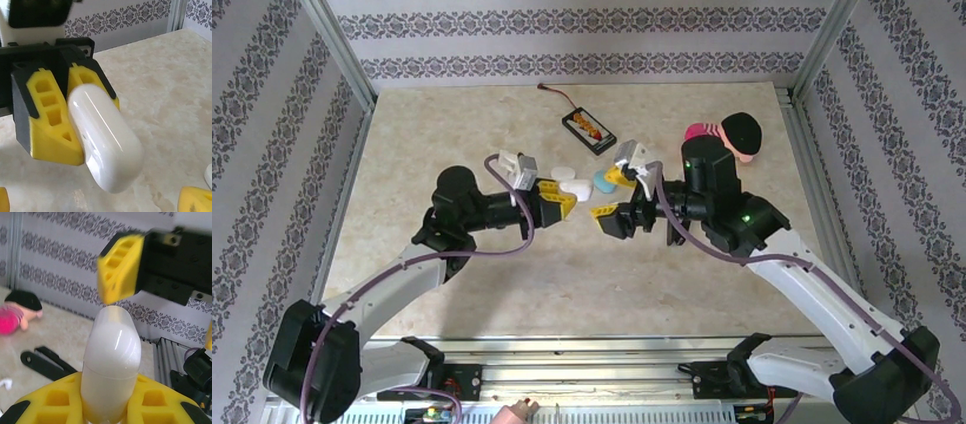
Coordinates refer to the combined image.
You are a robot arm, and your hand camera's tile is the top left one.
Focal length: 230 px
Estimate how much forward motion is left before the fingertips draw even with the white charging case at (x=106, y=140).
Roughly 2.7 cm
